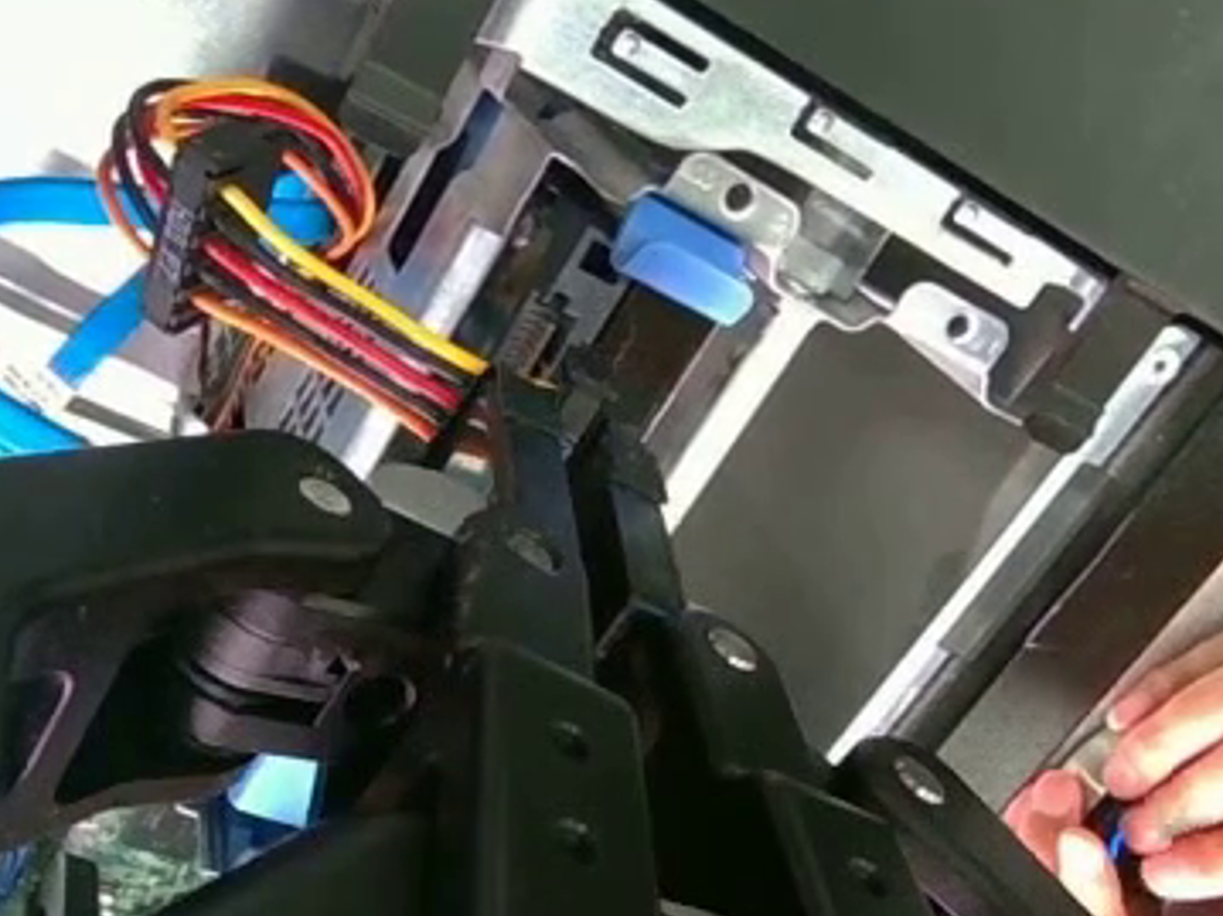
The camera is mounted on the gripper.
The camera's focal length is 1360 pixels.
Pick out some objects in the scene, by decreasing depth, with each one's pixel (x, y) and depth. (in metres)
1. multicolored wire bundle: [287, 297], 0.159 m
2. black power connector: [246, 158], 0.157 m

